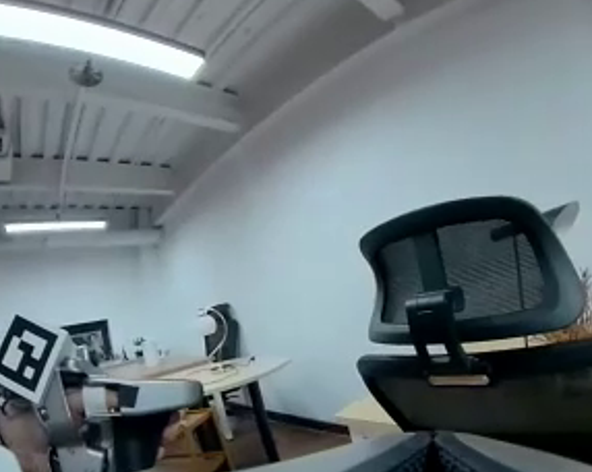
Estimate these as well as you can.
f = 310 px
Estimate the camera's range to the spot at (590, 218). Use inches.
36.7in
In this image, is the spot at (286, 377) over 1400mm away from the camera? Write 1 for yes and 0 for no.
1
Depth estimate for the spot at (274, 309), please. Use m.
2.628m
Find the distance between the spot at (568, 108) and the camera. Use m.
1.013m
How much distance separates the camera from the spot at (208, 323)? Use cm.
203.2cm
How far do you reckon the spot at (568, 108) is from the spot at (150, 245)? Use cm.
499.9cm
